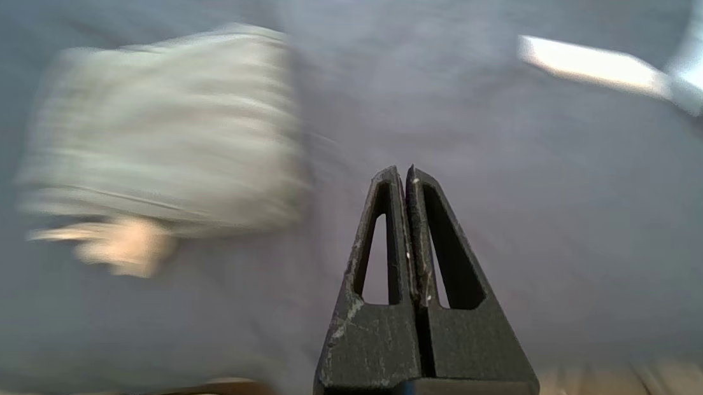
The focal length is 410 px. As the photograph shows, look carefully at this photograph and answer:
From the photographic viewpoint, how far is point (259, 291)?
0.45m

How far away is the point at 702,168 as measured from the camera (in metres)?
0.54

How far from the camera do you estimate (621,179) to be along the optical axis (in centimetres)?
53.5

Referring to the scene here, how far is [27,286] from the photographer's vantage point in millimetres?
466

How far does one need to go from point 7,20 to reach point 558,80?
0.86 meters

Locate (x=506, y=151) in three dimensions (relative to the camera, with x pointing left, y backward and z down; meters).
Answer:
(-0.211, -0.550, -0.063)

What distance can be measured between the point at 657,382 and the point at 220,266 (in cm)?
50.5

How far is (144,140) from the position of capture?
1.613 ft

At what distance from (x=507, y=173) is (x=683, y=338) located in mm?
274

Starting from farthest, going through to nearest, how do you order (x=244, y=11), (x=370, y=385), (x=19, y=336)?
(x=244, y=11) → (x=19, y=336) → (x=370, y=385)

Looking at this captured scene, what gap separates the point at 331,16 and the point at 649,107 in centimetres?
50.6

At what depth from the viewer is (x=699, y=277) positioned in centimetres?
48.1

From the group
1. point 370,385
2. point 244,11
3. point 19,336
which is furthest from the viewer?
point 244,11

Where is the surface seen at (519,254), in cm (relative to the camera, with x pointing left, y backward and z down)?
(-20.1, -48.2, 6.8)

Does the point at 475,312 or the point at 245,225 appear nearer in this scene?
the point at 475,312

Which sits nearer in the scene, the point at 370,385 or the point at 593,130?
the point at 370,385

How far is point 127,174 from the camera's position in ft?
1.55

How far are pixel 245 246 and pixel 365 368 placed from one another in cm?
41.7

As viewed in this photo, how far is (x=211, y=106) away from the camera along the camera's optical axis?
0.53 metres

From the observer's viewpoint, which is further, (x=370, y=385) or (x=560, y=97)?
(x=560, y=97)

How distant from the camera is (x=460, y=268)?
0.10 meters

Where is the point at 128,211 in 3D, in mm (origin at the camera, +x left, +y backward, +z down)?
(239, -448, 15)

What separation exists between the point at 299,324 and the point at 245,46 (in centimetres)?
38.4
